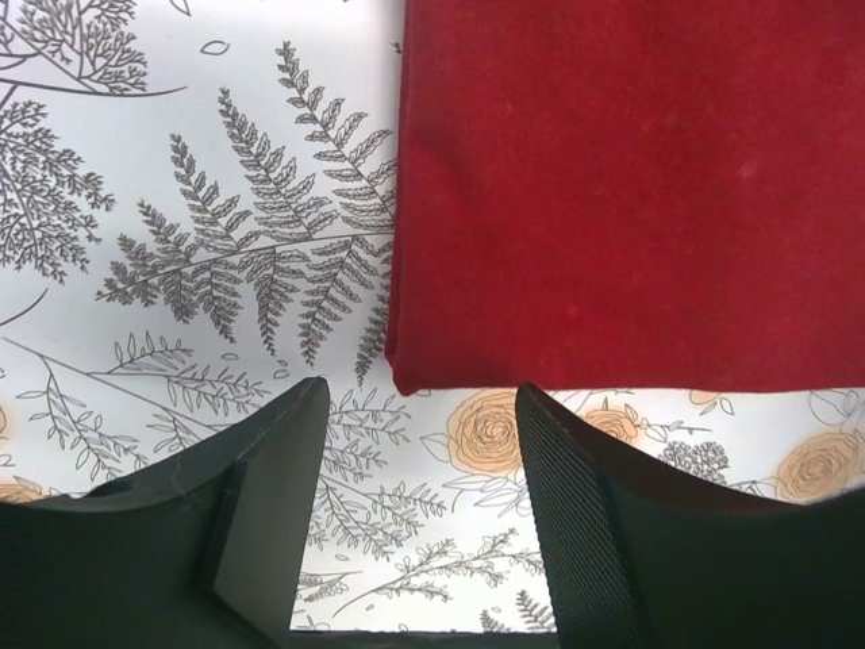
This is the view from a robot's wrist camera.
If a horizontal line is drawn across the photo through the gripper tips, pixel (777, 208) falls above it.
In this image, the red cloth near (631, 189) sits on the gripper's right.
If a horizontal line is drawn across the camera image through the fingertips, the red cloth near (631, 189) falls above it.
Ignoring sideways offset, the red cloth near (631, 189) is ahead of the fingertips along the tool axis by 43 millimeters.
